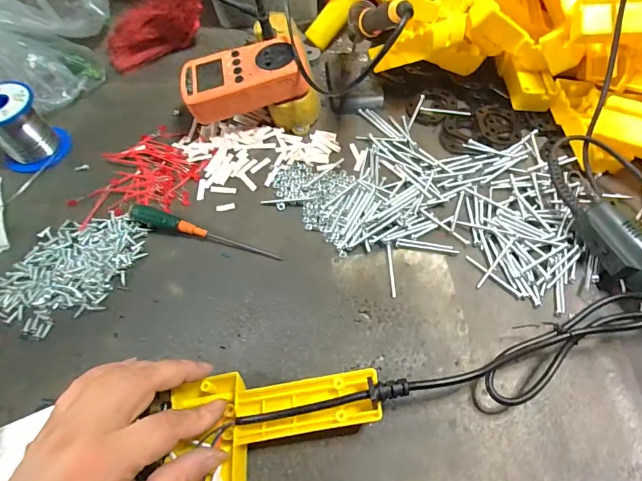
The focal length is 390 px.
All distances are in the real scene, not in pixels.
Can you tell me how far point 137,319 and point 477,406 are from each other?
28.1 cm

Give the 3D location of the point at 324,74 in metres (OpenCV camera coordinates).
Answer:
(0.005, -0.212, 0.497)

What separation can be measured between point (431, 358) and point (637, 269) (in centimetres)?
18.2

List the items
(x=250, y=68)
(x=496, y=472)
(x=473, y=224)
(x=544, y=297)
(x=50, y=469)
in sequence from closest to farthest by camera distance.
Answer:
(x=50, y=469) < (x=496, y=472) < (x=544, y=297) < (x=473, y=224) < (x=250, y=68)

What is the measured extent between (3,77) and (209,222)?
29.6 centimetres

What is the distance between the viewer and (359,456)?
27.2 centimetres

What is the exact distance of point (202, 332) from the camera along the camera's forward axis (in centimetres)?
32.6

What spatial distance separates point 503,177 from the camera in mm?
389

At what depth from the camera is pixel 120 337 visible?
32.9 cm

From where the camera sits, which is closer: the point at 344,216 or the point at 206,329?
the point at 206,329

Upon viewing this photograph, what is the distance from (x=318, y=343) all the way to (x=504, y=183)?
0.811 ft

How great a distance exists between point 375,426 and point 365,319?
0.259ft

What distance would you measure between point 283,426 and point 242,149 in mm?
285

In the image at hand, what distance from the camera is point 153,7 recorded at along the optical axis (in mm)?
477

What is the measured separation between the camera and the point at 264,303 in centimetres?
33.7

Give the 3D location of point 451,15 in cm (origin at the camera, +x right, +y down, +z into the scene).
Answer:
(15.6, -27.0, 45.3)

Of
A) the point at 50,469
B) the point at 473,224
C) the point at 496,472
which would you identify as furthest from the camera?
the point at 473,224

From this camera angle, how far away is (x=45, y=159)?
42.9cm

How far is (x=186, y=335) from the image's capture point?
32.2 centimetres

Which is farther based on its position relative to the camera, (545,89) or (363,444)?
(545,89)

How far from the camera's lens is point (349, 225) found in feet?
1.192

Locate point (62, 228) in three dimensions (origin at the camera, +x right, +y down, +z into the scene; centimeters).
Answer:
(-23.6, -1.1, 38.0)

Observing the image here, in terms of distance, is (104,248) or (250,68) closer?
(104,248)
